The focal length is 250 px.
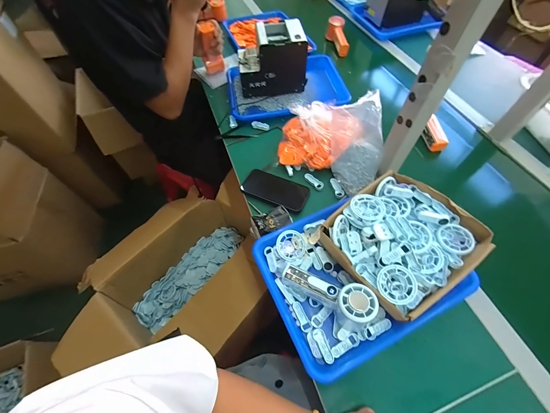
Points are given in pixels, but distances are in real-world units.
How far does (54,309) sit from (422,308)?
158.9cm

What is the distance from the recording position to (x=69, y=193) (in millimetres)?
1060

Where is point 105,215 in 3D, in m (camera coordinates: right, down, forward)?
(-0.920, 0.048, 1.360)

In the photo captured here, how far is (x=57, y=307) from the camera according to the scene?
1232 millimetres

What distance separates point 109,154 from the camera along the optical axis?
1.14 meters

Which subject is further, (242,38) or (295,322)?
(242,38)

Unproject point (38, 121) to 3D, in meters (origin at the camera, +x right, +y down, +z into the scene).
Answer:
(-0.955, -0.344, 1.012)

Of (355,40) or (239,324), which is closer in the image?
(239,324)

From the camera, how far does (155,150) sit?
0.86m

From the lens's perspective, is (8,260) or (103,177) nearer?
(8,260)

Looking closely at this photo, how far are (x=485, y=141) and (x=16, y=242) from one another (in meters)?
1.51

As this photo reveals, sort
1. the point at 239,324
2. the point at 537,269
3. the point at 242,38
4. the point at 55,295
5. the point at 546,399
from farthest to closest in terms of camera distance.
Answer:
1. the point at 55,295
2. the point at 242,38
3. the point at 537,269
4. the point at 239,324
5. the point at 546,399

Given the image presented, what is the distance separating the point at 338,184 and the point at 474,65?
721mm

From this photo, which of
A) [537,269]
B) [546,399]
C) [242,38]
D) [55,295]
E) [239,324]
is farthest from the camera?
[55,295]

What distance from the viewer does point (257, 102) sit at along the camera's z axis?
2.364 ft

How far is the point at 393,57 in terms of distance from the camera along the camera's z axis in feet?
2.99

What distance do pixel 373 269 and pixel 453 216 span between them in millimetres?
176

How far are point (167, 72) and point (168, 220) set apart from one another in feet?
1.36

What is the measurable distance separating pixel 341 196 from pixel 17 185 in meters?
1.13

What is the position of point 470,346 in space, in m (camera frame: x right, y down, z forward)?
(0.322, 0.230, 0.412)

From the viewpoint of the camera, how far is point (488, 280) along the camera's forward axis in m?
0.90

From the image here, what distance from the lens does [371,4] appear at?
90.0 cm

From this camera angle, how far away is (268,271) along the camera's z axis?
0.47m
